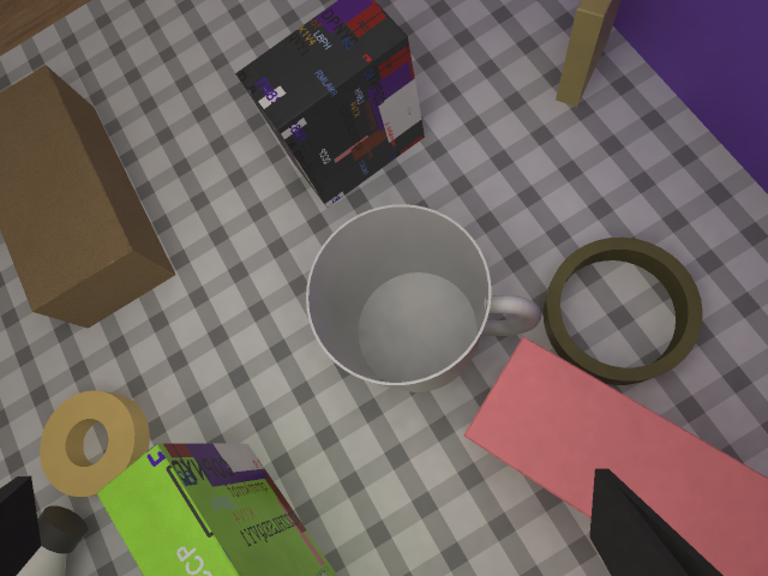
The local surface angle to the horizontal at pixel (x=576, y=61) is 90°.
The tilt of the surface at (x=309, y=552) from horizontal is 90°.
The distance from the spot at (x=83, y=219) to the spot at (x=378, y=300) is 210 millimeters.
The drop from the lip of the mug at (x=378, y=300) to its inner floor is 105 millimeters.
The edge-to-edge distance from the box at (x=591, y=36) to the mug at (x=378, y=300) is 154 millimeters.
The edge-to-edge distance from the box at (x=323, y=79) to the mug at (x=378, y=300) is 69 millimeters.
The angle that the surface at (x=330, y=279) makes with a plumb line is 3°.
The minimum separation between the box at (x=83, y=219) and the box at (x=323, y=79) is 120 millimeters.
